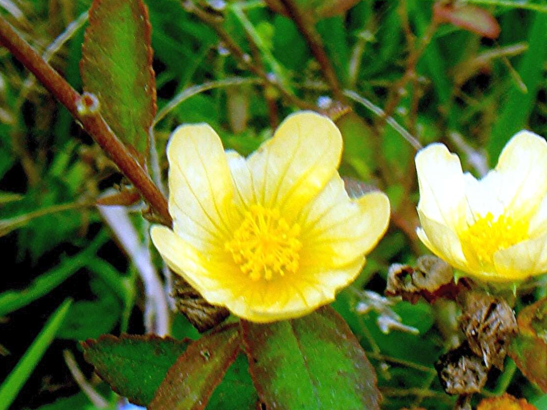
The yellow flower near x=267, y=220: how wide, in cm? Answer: Roughly 2.4 cm.
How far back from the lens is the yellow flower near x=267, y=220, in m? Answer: Roughly 0.117 m.
